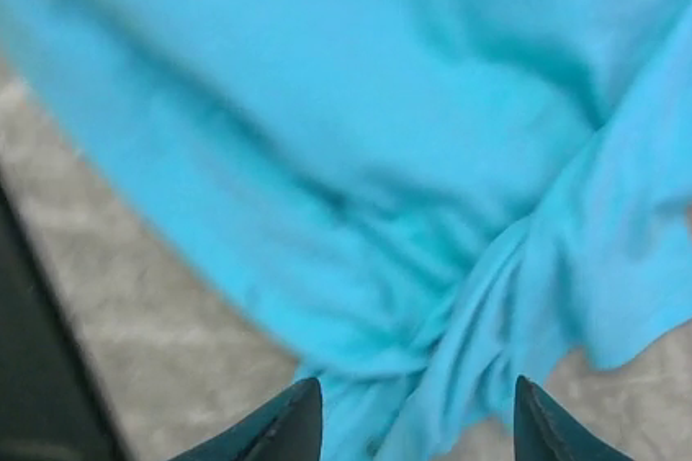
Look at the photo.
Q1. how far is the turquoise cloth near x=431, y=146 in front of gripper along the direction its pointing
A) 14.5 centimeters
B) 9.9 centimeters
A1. A

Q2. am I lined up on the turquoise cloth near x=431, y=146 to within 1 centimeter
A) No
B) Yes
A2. A

